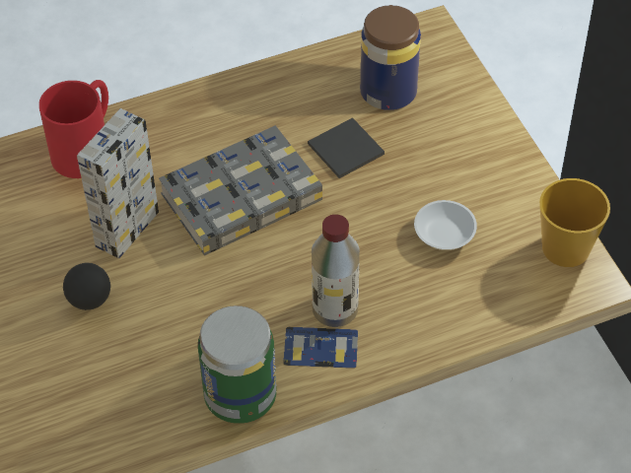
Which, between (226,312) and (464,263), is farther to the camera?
(464,263)

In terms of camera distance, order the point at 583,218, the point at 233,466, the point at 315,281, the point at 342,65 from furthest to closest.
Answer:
the point at 233,466, the point at 342,65, the point at 583,218, the point at 315,281

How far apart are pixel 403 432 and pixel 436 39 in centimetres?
75.5

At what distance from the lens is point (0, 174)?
1958 millimetres

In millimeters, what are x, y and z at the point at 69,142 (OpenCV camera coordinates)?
(-308, -118, 1897)

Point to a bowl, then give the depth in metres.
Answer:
(445, 225), 1.897 metres

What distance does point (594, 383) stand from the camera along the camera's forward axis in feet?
8.56

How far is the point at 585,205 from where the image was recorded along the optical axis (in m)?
1.85

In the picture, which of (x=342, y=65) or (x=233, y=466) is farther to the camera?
(x=233, y=466)

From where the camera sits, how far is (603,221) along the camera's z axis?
1.80m

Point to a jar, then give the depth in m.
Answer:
(238, 364), 1.631 m

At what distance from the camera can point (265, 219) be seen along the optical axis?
1.89 m

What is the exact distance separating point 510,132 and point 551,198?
0.18 metres

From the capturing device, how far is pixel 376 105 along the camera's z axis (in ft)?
6.61

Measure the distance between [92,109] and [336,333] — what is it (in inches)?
17.46

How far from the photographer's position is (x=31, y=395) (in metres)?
1.75

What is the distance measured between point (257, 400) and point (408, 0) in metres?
1.66

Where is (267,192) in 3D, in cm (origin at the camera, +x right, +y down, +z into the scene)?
(-6.0, -5.5, 189.8)

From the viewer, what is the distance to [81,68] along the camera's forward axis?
3078 mm
